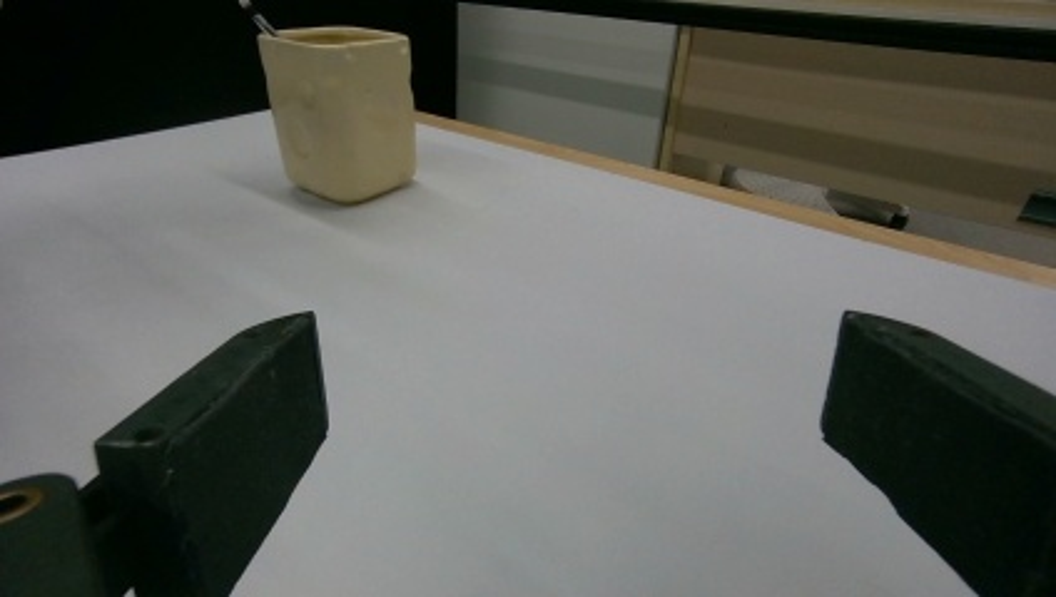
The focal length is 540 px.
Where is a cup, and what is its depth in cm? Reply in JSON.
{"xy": [334, 68], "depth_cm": 34.1}
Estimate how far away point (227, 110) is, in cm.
101.1
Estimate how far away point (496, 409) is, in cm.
22.4
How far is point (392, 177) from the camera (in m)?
0.408
